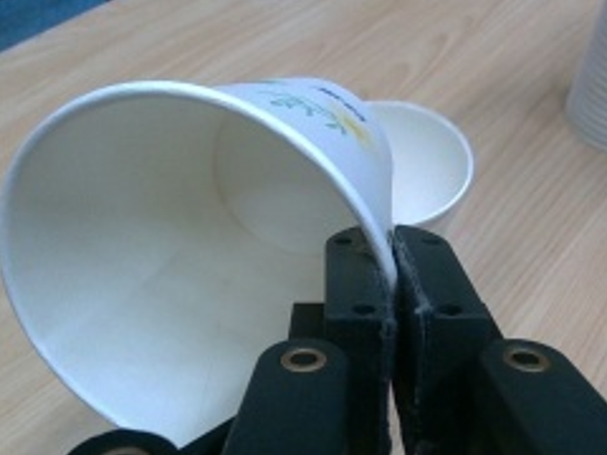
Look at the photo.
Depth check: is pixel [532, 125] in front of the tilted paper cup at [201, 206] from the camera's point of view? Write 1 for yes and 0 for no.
0
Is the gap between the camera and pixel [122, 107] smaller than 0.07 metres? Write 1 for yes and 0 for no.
0
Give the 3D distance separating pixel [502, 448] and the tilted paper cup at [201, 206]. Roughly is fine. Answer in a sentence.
The distance separating pixel [502, 448] and the tilted paper cup at [201, 206] is roughly 13 centimetres.
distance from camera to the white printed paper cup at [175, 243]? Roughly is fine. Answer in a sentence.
The white printed paper cup at [175, 243] is at a depth of 17 centimetres.
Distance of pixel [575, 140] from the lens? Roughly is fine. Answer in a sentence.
The range from the camera to pixel [575, 140] is 34 centimetres.
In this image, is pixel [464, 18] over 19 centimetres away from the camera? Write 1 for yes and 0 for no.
1
